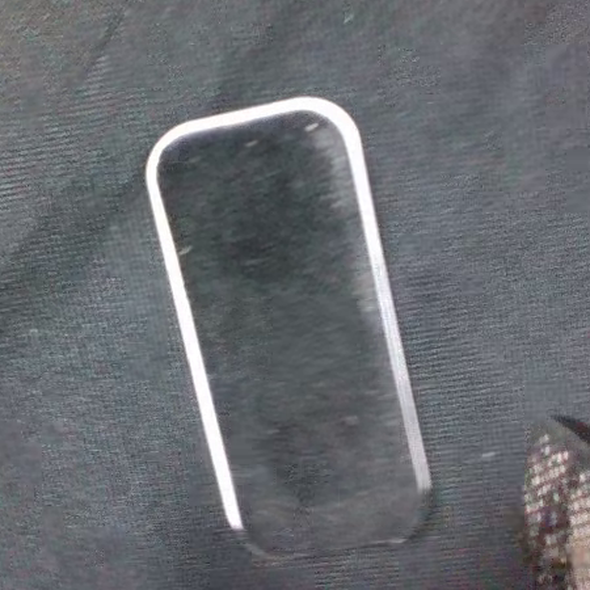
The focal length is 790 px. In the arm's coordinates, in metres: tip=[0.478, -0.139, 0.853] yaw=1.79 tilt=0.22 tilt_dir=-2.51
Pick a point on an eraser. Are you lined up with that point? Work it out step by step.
Eraser: pixel (287, 323)
Where the gripper would land: (234, 311)
Error right in the picture ≈ 0.016 m
Error up in the picture ≈ -0.003 m
Picture right, in the arm's axes = (cos(yaw), sin(yaw)) = (cos(1.79), sin(1.79)) = (-0.217, 0.976)
Picture up, in the arm's axes = (-sin(yaw), cos(yaw)) = (-0.976, -0.217)
Move = error right × picture right + error up × picture up = 0.016 × (-0.217, 0.976) + (-0.003) × (-0.976, -0.217) = (-0.001, 0.016) m
New position = tip + move = (0.478, -0.139) + (-0.001, 0.016) = (0.477, -0.123) m
Distance to move = √((-0.001)² + 0.016²) = 0.016 m
Lined up (within 0.02 m)? 0.016 < 0.02, so yes
